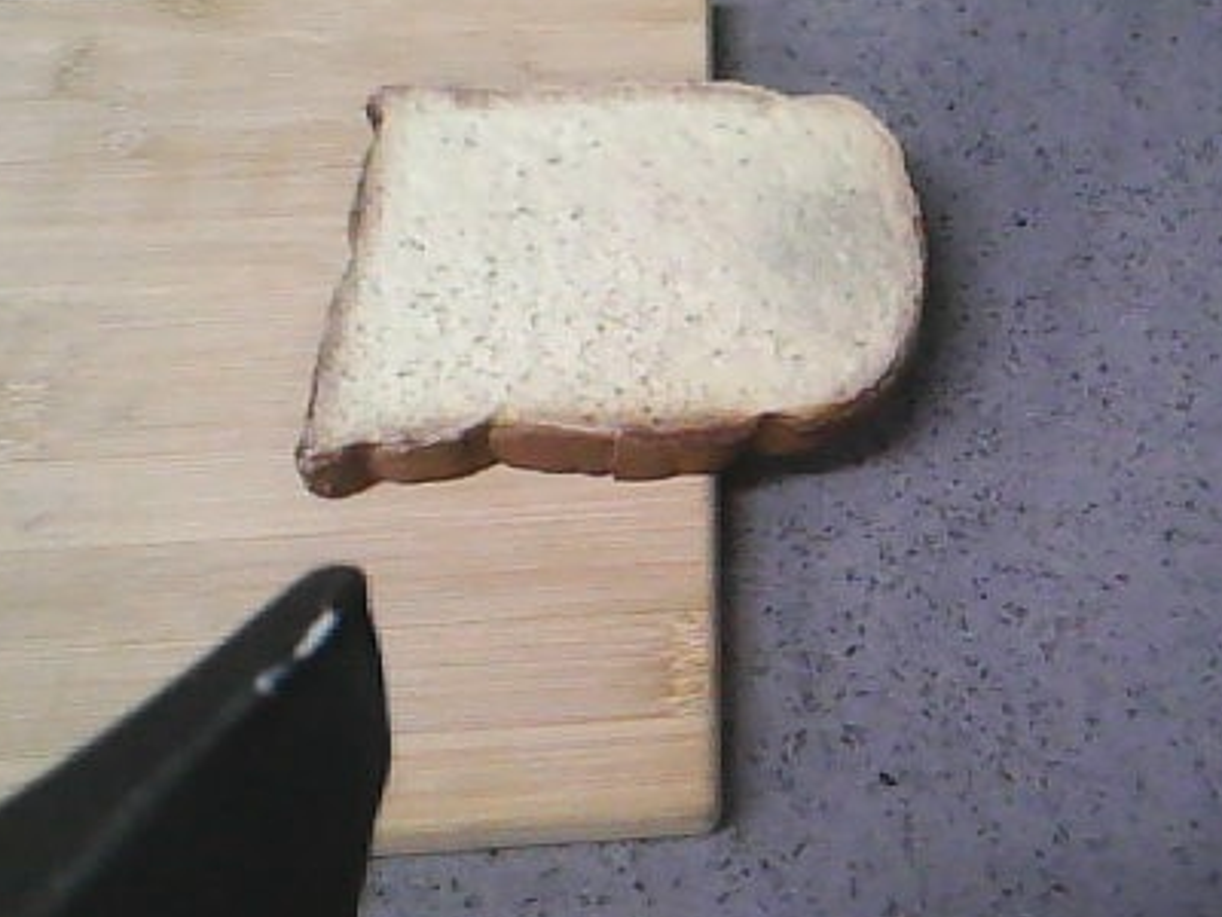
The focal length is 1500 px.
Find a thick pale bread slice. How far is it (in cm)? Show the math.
Pixel: (664, 279)
Edges: (337, 292), (920, 280)
Apparent size = sqrt((920 - 337)^2 + (292 - 280)^2) = 583 px
Real size ≈ 13.6 cm
Distance = focal length * real size / apparent size = 1500 * 13.6 / 583 = 35.0 cm
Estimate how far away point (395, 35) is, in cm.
42.2
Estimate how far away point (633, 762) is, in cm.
30.2
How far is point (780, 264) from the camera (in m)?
0.355
